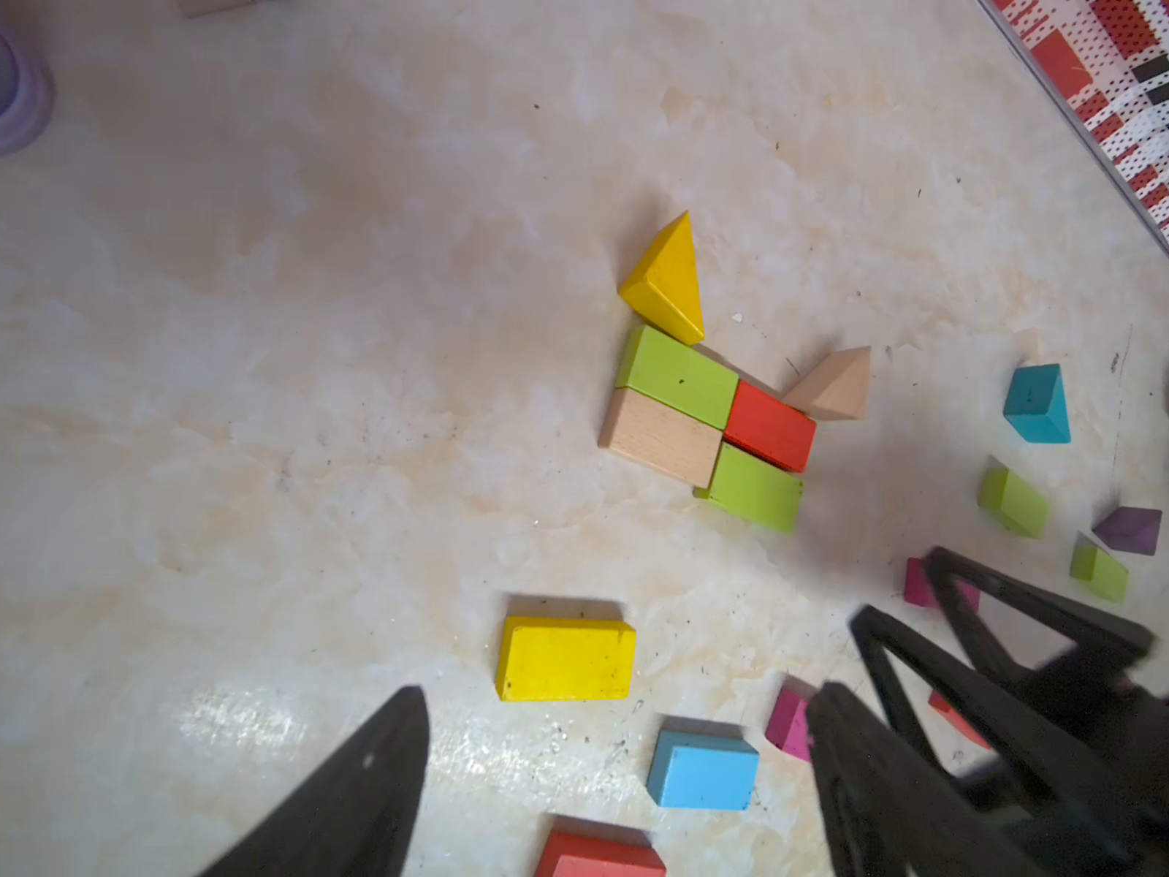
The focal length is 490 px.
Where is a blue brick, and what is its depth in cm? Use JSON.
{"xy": [703, 769], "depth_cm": 25.0}
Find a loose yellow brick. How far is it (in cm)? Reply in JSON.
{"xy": [565, 658], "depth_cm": 21.8}
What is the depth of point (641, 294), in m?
0.234
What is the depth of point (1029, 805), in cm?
14.8
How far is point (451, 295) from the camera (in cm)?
21.3
